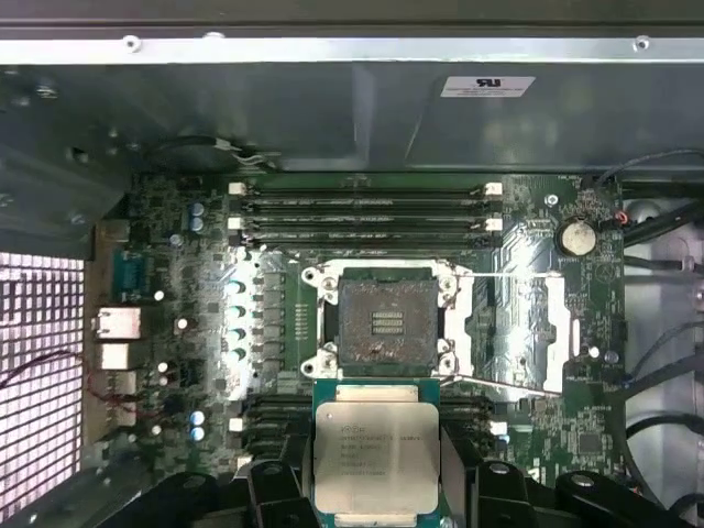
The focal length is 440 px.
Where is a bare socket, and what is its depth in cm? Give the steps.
Location: (382, 321)
Endpoints: (317, 318), (468, 318)
Apparent size = 468 - 317 = 151 px
Actual size ~ 8.9 cm
Depth = focal length * actual size / apparent size = 440 * 8.9 / 151 = 25.9 cm
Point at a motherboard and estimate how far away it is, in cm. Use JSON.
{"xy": [539, 210], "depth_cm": 26.5}
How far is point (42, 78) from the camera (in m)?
0.128
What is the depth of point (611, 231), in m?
0.264
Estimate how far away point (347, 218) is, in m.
0.266
